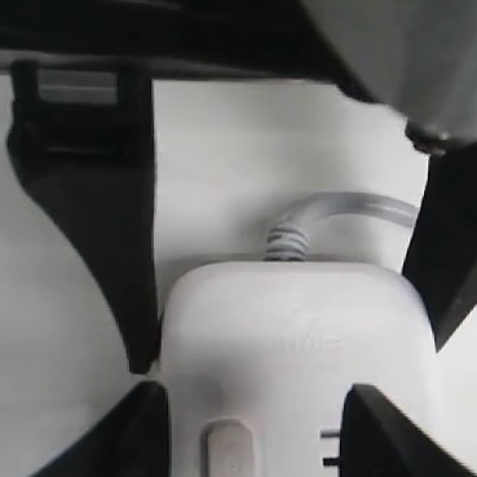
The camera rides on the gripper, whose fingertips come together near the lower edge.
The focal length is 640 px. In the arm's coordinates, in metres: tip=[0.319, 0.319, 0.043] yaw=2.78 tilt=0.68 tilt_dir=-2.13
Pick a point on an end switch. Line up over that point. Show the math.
End switch: at (230, 466)
Where the gripper would land: (235, 465)
Gap right in the image: about -0.001 m
Gap up in the image: about 0.001 m
Image right, in the arm's axes = (cos(yaw), sin(yaw)) = (cos(2.78), sin(2.78)) = (-0.935, 0.354)
Image up, in the arm's axes = (-sin(yaw), cos(yaw)) = (-0.354, -0.935)
Move = gap right * image right + gap up * image up = -0.001 * (-0.935, 0.354) + 0.001 * (-0.354, -0.935) = (0.001, -0.001) m
New position = tip + move = (0.319, 0.319) + (0.001, -0.001) = (0.320, 0.318) m
Distance to move = sqrt(0.001^2 + (-0.001)^2) = 0.001 m
Lined up before the move (within 0.02 m)? 0.001 < 0.02, so yes
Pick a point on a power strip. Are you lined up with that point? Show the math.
Power strip: at (290, 323)
Where the gripper would land: (235, 465)
Gap right in the image: about 0.013 m
Gap up in the image: about 0.034 m
Image right, in the arm's axes = (cos(yaw), sin(yaw)) = (cos(2.78), sin(2.78)) = (-0.935, 0.354)
Image up, in the arm's axes = (-sin(yaw), cos(yaw)) = (-0.354, -0.935)
Move = gap right * image right + gap up * image up = 0.013 * (-0.935, 0.354) + 0.034 * (-0.354, -0.935) = (-0.024, -0.027) m
New position = tip + move = (0.319, 0.319) + (-0.024, -0.027) = (0.295, 0.292) m
Distance to move = sqrt((-0.024)^2 + (-0.027)^2) = 0.036 m
Lined up (within 0.02 m)? 0.036 >= 0.02, so no
